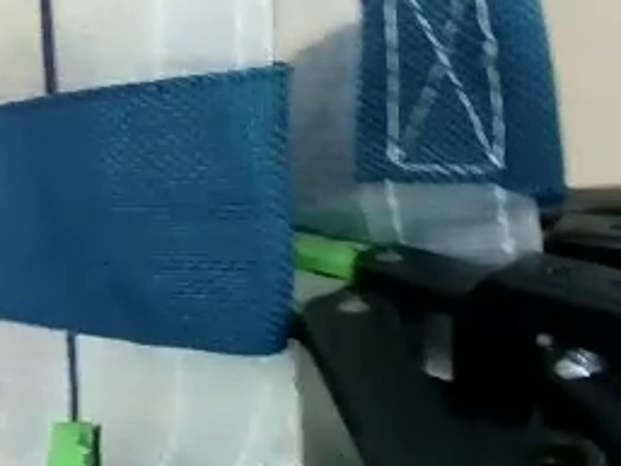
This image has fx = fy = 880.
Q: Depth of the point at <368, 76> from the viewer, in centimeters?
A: 14.1 cm
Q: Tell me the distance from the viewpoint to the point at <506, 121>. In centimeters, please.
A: 12.7 cm
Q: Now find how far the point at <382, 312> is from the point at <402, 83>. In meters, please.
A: 0.038 m
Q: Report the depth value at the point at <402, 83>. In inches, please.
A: 5.4 in
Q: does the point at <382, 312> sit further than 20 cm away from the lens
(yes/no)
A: No
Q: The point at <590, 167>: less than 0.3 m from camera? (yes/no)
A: No
